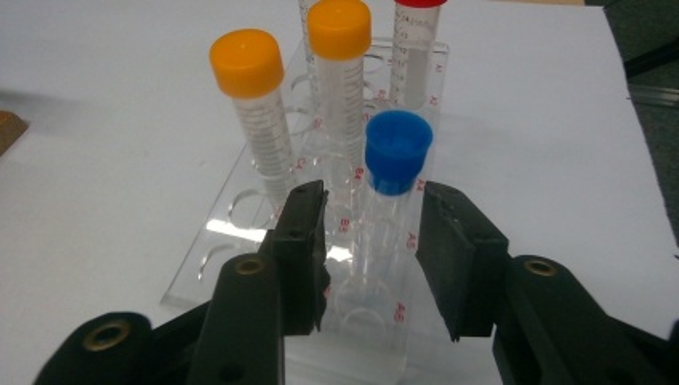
The segment joining the blue cap at (399, 132) and the orange-capped tube at (245, 61) has a length of 5 centimeters.
The length of the blue cap is about 2 centimeters.
The distance between the lens and the blue cap is 9 centimeters.
Measured from the camera, the orange-capped tube at (245, 61) is 10 centimeters away.
